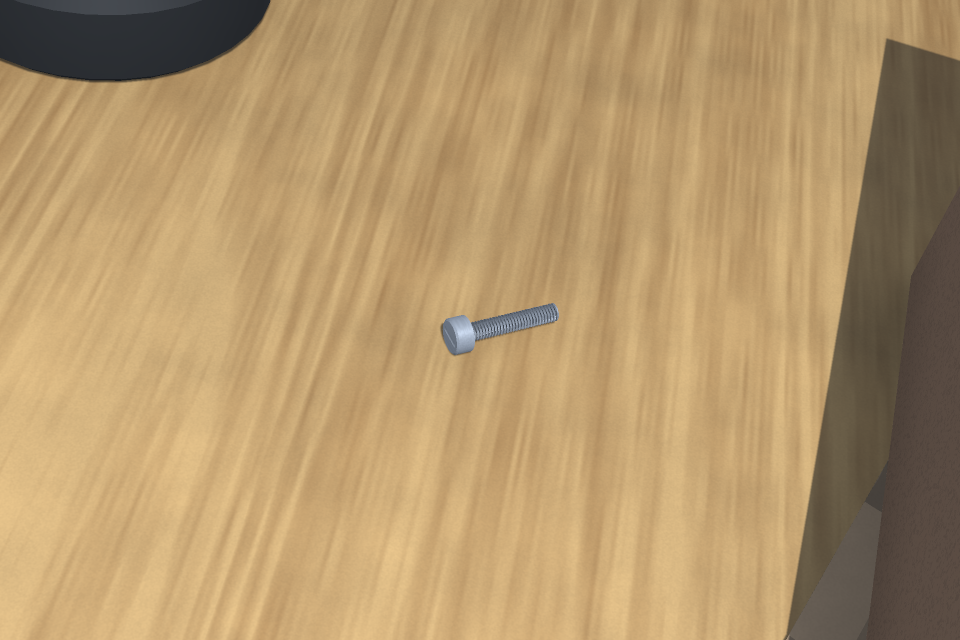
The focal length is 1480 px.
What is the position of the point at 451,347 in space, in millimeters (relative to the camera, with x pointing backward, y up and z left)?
(-451, -8, 9)

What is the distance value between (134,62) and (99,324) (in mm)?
110

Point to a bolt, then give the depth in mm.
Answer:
(470,332), 447 mm

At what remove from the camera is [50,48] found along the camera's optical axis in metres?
0.496

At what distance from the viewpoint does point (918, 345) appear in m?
0.460

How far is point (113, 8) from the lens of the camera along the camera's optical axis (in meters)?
0.487

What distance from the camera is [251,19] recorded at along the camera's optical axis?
1.744ft

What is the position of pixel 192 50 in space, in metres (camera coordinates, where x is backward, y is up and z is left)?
(-0.513, 0.093, 0.100)

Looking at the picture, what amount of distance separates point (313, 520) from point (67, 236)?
0.421 feet

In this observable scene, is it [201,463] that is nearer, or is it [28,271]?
[201,463]

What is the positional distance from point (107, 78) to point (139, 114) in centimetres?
1.8

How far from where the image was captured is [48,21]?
48.8 cm

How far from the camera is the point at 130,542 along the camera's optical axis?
39.2cm

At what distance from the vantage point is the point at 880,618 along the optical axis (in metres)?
0.397

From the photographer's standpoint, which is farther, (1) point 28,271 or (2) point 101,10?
(2) point 101,10

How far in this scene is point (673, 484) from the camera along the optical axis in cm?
43.4

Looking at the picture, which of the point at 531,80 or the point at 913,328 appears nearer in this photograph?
the point at 913,328

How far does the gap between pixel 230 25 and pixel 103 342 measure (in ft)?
0.461
